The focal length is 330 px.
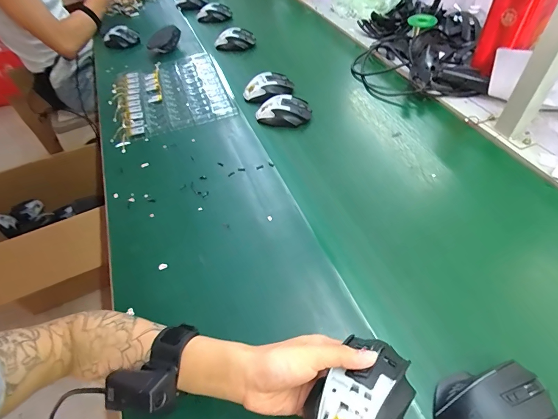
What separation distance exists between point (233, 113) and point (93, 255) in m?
0.681

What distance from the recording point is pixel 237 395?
29.2 centimetres

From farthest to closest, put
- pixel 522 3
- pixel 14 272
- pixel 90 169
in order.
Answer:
pixel 90 169, pixel 14 272, pixel 522 3

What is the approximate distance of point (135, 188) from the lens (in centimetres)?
59.1

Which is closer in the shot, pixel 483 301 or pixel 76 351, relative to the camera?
pixel 76 351

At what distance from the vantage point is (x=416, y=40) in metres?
0.792

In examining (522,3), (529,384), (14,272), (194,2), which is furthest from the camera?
(194,2)

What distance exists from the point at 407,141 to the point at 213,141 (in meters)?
0.383

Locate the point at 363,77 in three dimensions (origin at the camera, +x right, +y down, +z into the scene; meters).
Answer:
(0.204, -0.318, 0.789)

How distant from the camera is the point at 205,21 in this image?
109.7 cm

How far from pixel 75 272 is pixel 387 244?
960 millimetres

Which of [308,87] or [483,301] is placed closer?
[483,301]

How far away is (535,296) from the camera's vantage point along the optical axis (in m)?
0.749

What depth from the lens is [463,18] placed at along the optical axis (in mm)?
838

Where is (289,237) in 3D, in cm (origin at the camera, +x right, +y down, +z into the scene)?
(1.5, 4.3, 49.6)

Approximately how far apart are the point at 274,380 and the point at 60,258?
3.248ft

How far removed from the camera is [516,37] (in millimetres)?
640

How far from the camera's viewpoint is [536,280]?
0.746m

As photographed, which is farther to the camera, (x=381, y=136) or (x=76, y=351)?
(x=381, y=136)

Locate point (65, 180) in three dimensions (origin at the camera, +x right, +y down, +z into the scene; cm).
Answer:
(-84.2, -11.3, 129.1)

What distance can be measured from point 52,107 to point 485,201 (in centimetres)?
153.4

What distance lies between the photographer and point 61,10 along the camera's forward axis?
1.086 m

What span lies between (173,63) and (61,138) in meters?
0.713
